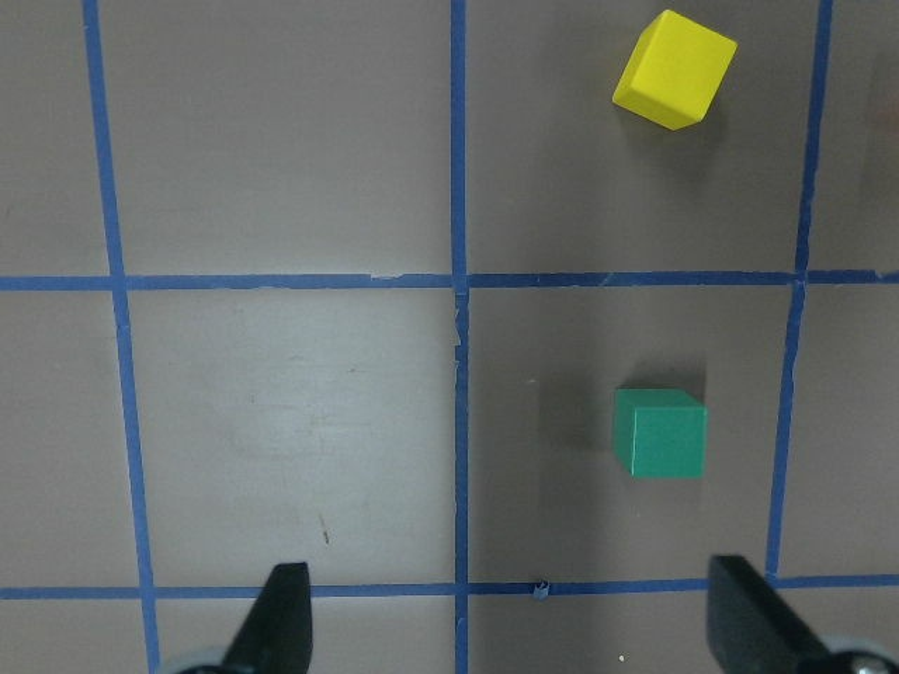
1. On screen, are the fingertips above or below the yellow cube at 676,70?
The fingertips appear below the yellow cube at 676,70 in the image.
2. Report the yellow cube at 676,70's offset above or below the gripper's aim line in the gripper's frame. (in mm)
It's 190 millimeters up.
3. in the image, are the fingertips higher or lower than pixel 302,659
The fingertips are higher in the image.
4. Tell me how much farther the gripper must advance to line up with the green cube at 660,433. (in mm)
Approximately 268 millimeters.
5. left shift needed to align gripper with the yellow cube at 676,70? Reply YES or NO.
NO
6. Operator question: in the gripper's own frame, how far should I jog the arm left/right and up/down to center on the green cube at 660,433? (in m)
It's 0.122 meters right and 0.034 meters down in the gripper's frame.
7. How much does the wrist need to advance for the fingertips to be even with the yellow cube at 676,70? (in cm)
Close to 25.0 centimeters.
